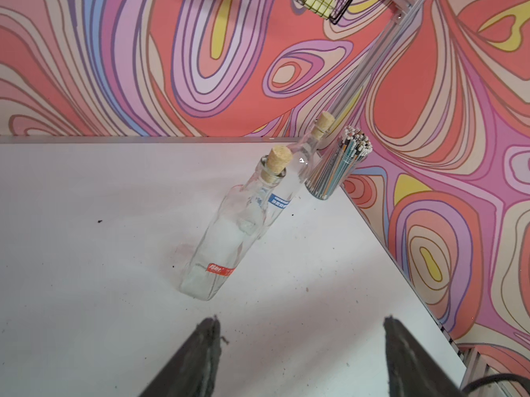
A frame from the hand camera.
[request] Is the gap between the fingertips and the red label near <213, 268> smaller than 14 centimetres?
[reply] No.
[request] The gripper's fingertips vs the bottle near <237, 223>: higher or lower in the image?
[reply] Lower.
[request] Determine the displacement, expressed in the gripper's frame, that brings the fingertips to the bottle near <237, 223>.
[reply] Left 6.9 centimetres, down 8.7 centimetres, forward 18.7 centimetres.
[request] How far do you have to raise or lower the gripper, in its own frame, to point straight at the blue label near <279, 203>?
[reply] Down 15.1 centimetres.
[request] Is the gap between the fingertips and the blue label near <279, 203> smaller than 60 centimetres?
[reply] Yes.
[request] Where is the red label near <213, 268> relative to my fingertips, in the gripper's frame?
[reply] Left 11.0 centimetres, down 16.1 centimetres, forward 19.8 centimetres.
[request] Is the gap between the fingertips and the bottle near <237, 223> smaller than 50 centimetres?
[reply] Yes.
